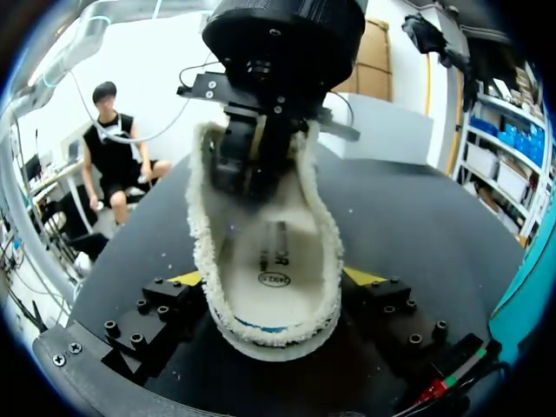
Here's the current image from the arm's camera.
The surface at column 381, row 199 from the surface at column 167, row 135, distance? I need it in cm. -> approximately 178.1cm
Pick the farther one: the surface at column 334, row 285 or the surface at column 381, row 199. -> the surface at column 381, row 199
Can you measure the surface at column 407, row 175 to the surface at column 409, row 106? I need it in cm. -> approximately 148.5cm
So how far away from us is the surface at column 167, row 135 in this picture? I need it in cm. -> approximately 140.0cm
